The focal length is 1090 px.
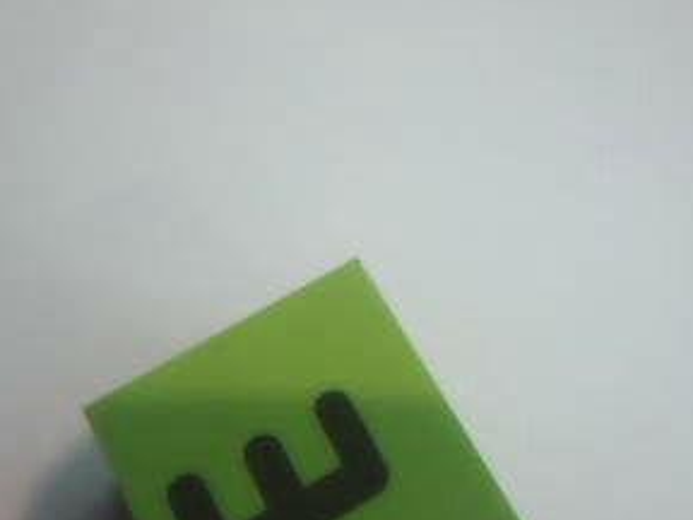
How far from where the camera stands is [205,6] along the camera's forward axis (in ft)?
0.850

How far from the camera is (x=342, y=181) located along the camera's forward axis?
0.800ft

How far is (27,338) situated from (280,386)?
7.5 centimetres

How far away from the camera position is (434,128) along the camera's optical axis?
250 mm

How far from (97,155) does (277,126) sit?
40mm

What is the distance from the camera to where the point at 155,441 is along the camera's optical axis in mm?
170

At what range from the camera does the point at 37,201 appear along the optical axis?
23.8 cm

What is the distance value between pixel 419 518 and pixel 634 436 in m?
0.075

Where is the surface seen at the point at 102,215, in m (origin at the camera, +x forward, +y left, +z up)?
(0.237, 0.053, 0.010)

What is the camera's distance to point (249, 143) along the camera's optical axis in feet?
0.807

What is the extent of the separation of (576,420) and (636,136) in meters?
0.070

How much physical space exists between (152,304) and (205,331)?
1.3cm

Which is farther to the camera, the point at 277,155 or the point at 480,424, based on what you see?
the point at 277,155

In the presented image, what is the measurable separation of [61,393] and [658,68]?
0.155m

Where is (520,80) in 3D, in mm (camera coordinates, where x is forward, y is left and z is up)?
(256, -41, 43)

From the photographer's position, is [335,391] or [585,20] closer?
[335,391]

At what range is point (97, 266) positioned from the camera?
0.233 metres

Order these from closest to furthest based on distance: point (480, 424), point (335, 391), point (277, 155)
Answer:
point (335, 391)
point (480, 424)
point (277, 155)

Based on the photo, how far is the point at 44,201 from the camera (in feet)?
0.780

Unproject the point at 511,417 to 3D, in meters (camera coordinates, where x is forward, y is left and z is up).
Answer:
(0.226, -0.034, -0.032)

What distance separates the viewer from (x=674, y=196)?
0.247m

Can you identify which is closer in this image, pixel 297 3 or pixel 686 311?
pixel 686 311

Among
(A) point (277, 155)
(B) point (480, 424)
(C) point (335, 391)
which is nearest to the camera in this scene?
(C) point (335, 391)
